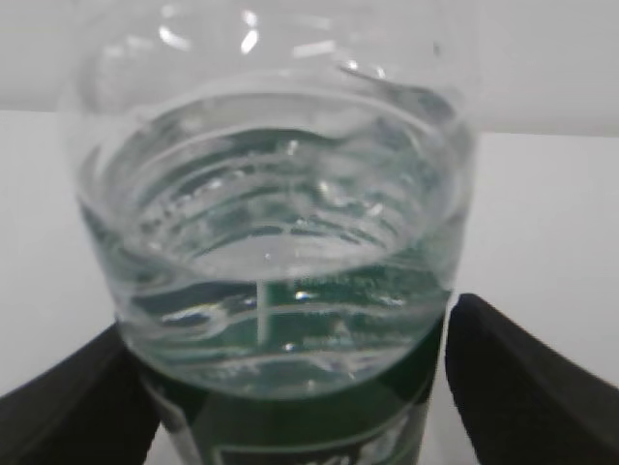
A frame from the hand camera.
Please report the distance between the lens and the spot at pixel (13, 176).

25.7 cm.

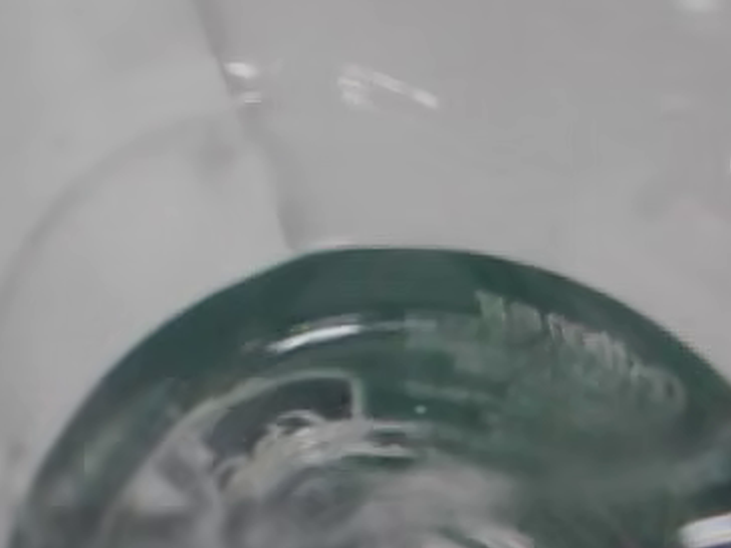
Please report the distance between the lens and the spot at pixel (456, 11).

34.6 cm.

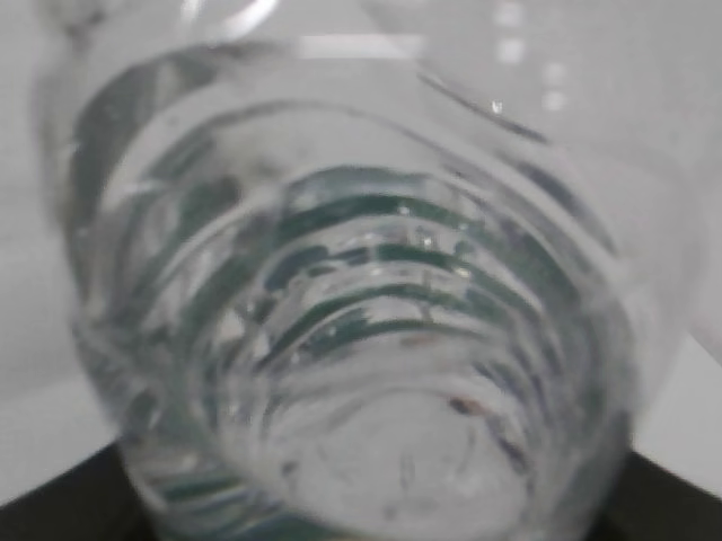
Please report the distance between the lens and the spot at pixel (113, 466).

7.5 cm.

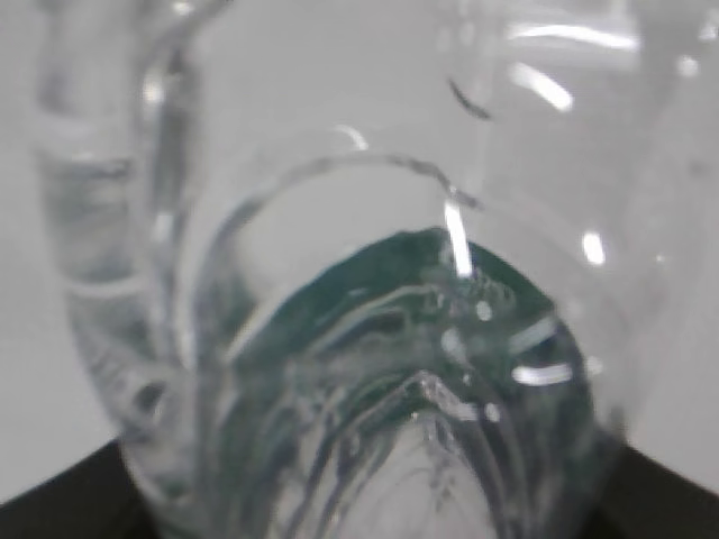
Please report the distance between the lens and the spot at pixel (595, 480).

6.8 cm.

